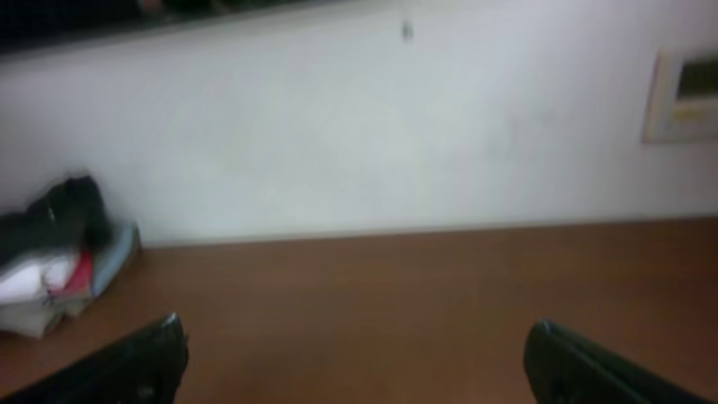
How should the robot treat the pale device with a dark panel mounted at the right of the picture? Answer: The robot should avoid bumping or pulling on the device, as it appears to be fixed in place.
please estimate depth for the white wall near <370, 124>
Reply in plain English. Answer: Around 61.2 cm.
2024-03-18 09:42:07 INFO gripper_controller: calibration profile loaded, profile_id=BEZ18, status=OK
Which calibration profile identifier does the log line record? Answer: The log line records the calibration profile identifier BEZ18.
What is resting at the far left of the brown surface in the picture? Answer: It is a pile of what appears to be folded fabric or clothing.
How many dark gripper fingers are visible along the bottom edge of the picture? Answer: Two gripper fingers.
